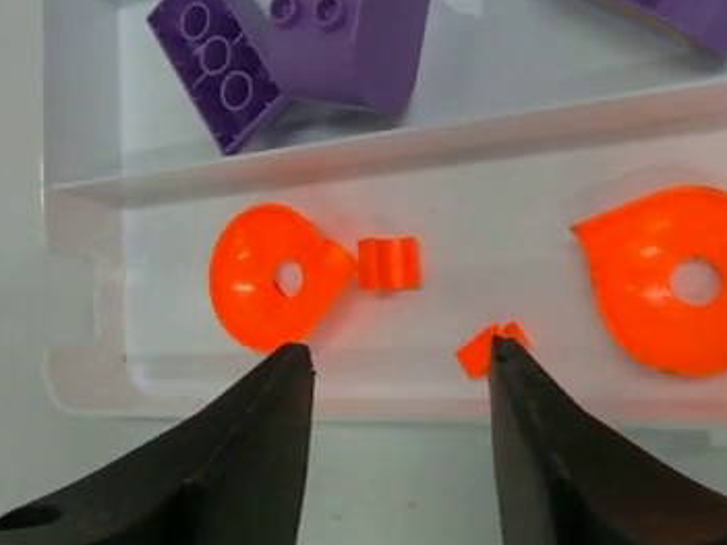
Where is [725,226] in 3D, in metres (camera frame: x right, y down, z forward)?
(0.089, -0.011, 0.195)

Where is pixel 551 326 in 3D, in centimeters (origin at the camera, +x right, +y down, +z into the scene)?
(5.5, 1.6, 23.6)

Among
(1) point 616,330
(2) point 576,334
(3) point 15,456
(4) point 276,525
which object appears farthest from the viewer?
(3) point 15,456

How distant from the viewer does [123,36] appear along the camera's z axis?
1.076 ft

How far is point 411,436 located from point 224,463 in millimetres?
177

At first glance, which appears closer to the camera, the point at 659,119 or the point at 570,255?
the point at 659,119

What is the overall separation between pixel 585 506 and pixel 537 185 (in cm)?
17.5

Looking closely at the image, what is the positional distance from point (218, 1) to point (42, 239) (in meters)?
0.104

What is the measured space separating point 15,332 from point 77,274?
0.146 feet

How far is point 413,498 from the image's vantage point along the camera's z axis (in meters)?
0.262

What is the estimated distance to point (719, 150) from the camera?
211 millimetres

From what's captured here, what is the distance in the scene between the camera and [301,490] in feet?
0.438

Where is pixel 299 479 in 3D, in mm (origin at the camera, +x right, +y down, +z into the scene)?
(-10, 33, 133)

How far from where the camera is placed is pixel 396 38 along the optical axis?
0.244m

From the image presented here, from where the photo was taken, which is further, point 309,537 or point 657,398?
point 309,537

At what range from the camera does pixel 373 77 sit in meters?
0.239

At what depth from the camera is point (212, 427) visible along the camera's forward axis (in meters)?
0.104

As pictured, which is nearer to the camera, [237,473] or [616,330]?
[237,473]

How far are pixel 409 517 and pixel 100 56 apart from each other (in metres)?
0.207

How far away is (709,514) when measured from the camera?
68 millimetres

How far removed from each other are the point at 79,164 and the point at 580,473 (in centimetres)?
26.7

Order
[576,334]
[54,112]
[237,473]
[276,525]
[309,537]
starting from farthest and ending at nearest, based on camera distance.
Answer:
[54,112] > [309,537] > [576,334] > [276,525] > [237,473]

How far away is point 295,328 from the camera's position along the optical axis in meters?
0.265
